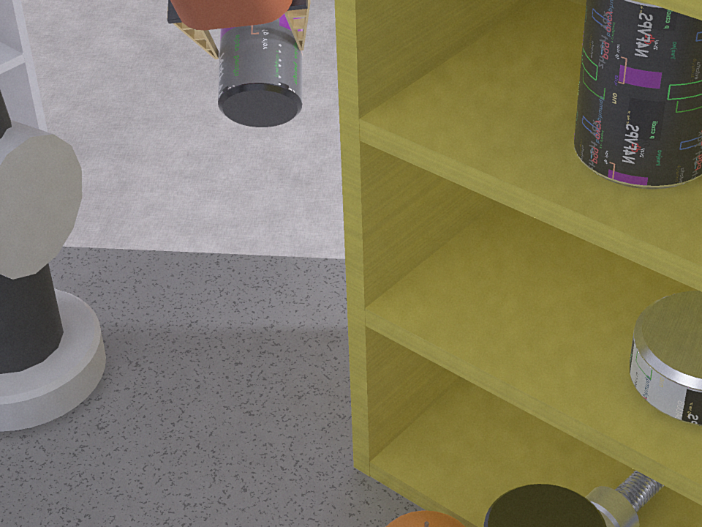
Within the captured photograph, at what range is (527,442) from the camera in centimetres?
92.7

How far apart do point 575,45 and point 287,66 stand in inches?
15.87

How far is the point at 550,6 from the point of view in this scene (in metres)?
0.839

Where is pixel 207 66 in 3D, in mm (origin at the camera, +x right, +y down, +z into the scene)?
(-281, -385, 2600)

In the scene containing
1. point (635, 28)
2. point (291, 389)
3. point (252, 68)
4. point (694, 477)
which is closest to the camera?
point (635, 28)

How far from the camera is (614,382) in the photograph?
2.534 feet

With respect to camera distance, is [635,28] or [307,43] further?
[307,43]

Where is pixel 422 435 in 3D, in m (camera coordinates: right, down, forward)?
(0.050, 0.121, 0.936)

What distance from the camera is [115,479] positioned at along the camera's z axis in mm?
932

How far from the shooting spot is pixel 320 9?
2.767 metres

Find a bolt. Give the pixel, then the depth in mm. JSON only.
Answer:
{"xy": [624, 500], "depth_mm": 836}

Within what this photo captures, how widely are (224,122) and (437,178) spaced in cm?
163.9

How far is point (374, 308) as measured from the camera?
0.830 metres

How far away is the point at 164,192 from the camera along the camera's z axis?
227.2 centimetres

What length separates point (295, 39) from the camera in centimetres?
115.9

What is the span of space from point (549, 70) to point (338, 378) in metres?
0.327

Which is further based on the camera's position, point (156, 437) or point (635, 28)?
point (156, 437)

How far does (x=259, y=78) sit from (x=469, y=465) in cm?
40.5
